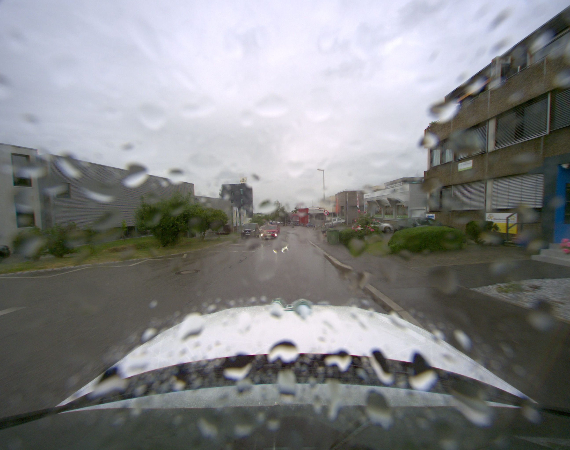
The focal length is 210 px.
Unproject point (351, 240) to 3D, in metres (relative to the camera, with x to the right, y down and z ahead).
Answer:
(3.94, 1.03, 13.33)

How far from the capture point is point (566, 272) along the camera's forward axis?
5.07 meters

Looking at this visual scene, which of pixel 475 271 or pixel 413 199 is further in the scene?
pixel 413 199

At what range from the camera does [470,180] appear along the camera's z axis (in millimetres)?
12827

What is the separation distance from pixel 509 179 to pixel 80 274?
1870 centimetres

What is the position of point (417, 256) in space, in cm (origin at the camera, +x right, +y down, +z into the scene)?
(486, 123, 809)

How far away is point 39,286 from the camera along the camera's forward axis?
5.75m

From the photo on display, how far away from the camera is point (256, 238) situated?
23.8 meters

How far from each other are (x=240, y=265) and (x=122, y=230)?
65.2ft

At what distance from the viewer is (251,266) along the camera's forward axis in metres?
7.81

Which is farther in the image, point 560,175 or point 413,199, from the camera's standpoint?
point 413,199

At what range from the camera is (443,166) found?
1494 centimetres

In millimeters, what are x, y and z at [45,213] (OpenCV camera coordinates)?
(-21784, -877, 19088)

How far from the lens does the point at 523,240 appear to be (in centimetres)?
844

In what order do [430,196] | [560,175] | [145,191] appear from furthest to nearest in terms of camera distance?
[145,191], [430,196], [560,175]

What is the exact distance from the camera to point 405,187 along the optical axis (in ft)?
85.2

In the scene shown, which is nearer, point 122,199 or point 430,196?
point 430,196

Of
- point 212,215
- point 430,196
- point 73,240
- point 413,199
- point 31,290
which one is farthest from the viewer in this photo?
point 413,199

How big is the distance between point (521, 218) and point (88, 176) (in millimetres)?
32775

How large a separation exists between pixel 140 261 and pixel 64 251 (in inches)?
170

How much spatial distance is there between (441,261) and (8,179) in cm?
2985

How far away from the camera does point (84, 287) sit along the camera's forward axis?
560 centimetres

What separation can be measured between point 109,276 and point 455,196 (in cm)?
1857
